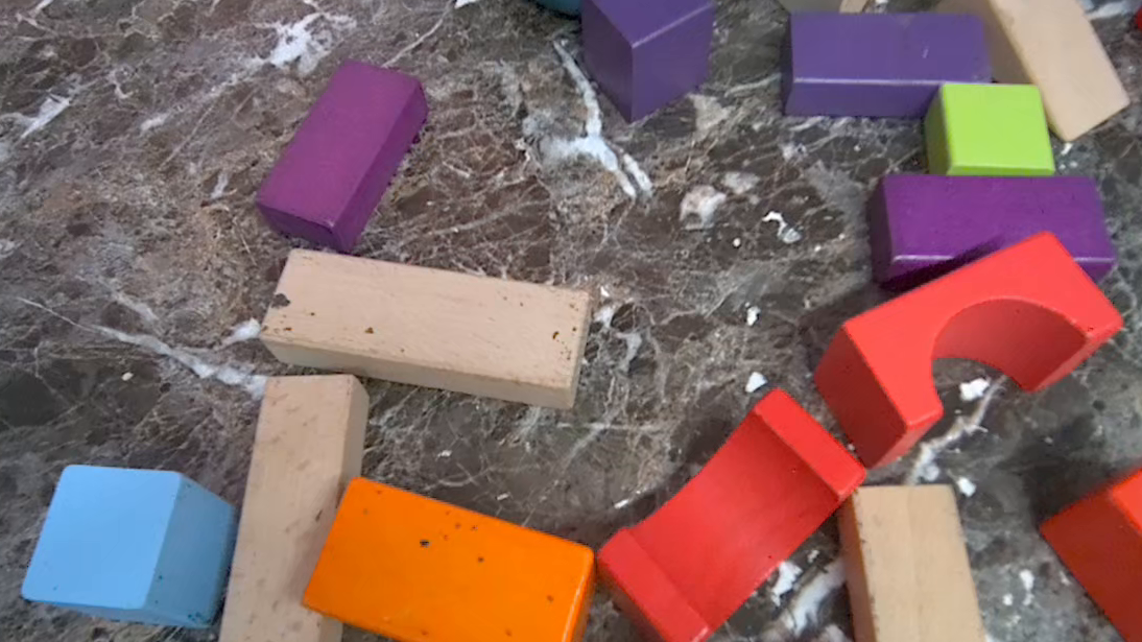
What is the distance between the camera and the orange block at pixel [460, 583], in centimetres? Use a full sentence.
The orange block at pixel [460, 583] sits 15.2 cm from the camera.

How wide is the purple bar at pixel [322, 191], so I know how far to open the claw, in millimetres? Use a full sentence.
The width across the purple bar at pixel [322, 191] works out to 32 mm.

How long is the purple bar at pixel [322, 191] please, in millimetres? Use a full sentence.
Lengthwise, the purple bar at pixel [322, 191] comes in at around 61 mm.

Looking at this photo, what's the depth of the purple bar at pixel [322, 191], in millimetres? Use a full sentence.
Measured from the camera, the purple bar at pixel [322, 191] is 213 mm away.

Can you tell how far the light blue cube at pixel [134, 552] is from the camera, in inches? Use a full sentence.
From where the picture was taken, the light blue cube at pixel [134, 552] is about 6.2 in away.

